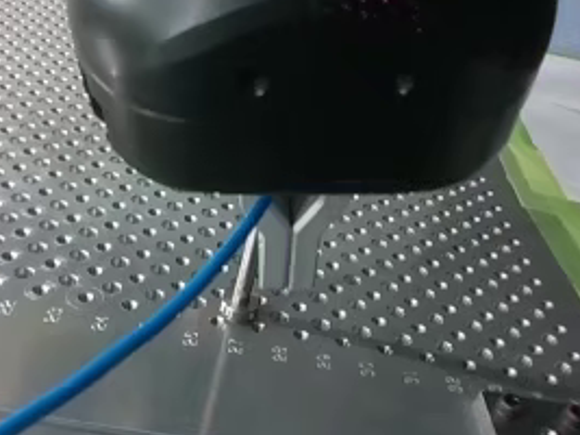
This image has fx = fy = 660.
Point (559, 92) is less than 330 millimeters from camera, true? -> No.
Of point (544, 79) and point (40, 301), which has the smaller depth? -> Point (40, 301).
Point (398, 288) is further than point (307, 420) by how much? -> 93 millimeters.
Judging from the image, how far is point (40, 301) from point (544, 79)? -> 651 millimeters.
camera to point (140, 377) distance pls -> 258 millimeters.
